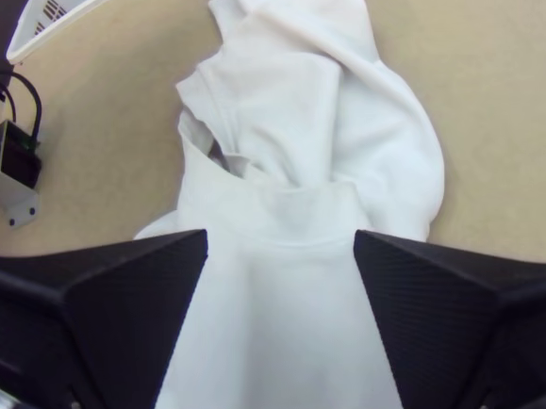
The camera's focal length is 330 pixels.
<question>What's the camera depth reading for pixel <178, 295> (m)?</question>
<answer>~0.088 metres</answer>
<question>How far is pixel <120, 249> from where the picture was taken (m)?</question>
<answer>~0.070 metres</answer>
<question>Looking at this photo, what's the depth of pixel <511, 7> (m)?</question>
<answer>~0.223 metres</answer>
<question>closest to cam between pixel <80, 34> and pixel <238, 12>?</question>
<answer>pixel <238, 12></answer>
